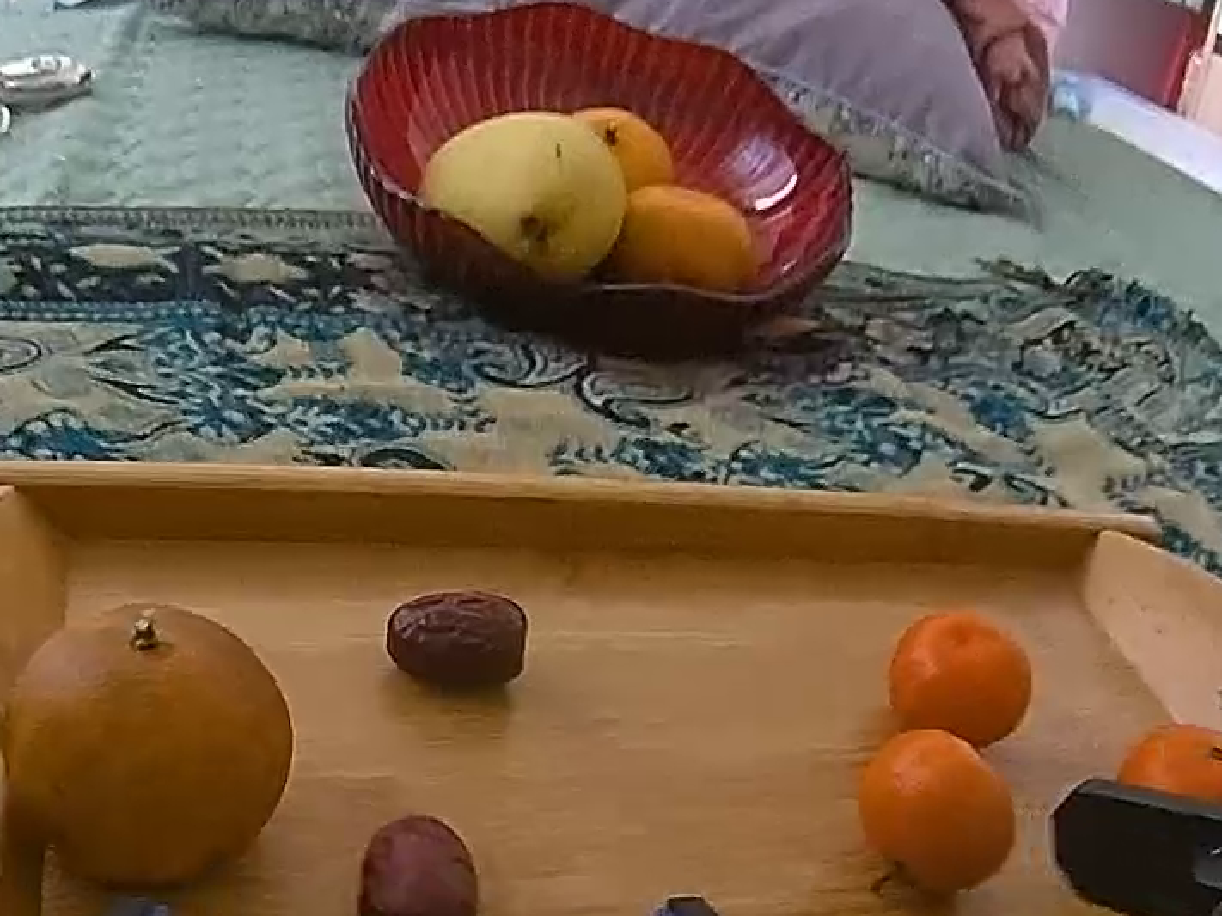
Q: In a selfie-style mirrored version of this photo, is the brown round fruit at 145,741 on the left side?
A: no
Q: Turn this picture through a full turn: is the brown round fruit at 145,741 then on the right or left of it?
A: left
